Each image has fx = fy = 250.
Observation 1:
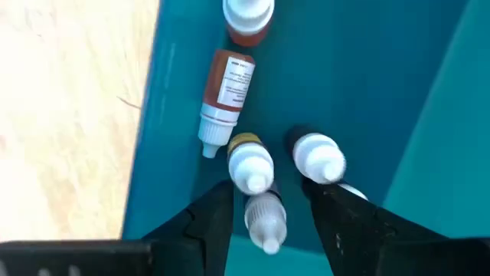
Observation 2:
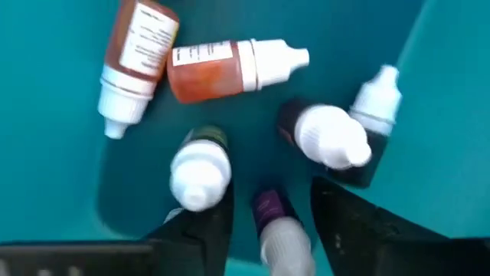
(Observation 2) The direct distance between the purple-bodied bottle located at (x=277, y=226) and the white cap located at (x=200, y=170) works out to 3.4 cm.
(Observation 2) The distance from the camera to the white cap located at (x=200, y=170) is 6.6 cm.
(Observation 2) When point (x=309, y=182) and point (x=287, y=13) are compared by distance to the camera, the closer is point (x=287, y=13).
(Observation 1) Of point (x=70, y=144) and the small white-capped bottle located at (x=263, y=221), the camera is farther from point (x=70, y=144).
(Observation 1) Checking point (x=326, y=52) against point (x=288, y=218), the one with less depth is point (x=326, y=52).
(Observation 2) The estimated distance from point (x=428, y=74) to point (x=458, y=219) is 8.1 cm.
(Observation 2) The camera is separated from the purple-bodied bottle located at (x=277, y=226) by 8.2 cm.
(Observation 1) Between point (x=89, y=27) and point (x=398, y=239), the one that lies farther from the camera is point (x=89, y=27).
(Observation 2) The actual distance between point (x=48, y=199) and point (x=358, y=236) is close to 12.1 cm.
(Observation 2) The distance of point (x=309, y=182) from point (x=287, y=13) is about 7.2 cm.
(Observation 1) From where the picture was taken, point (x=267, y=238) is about 8.4 cm away.
